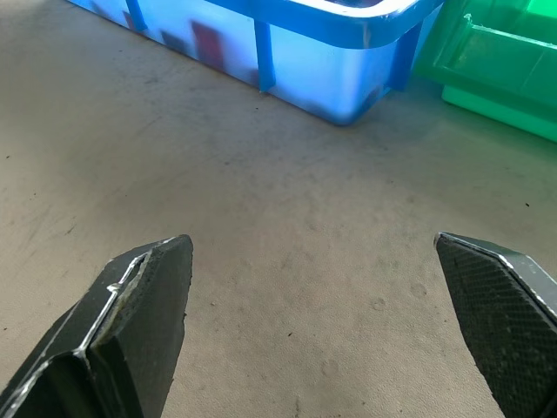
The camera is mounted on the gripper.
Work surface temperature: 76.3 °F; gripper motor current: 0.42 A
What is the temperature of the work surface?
76.3 °F

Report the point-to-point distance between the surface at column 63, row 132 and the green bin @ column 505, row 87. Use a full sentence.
The distance from the surface at column 63, row 132 to the green bin @ column 505, row 87 is 23.8 cm.

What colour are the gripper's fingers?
The gripper's fingers are black.

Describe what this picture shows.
Two gripper fingers reach over a mostly bare, brownish-grey surface, with parts of a blue bin and a green bin at the top.

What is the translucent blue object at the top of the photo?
A plastic bin

